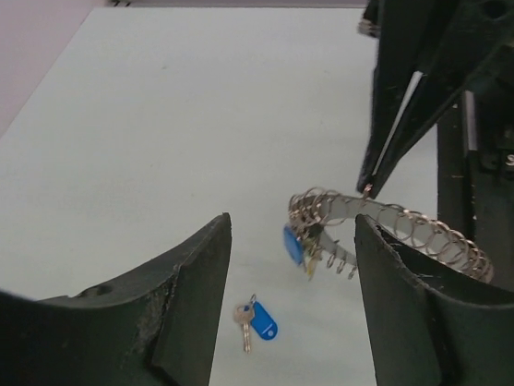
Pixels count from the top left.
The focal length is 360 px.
From this camera angle, which side of the silver key seen at 244,314 should you avoid searching to find the coil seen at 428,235: right or left?
=> left
A tight bounding box around the coil must grow to also include the silver key seen at 244,314. Which side edge has to be pushed outward, the left or right one?
=> left
Would it be a mistake to say the silver key seen at 244,314 is farther from the camera than the coil?
=> no
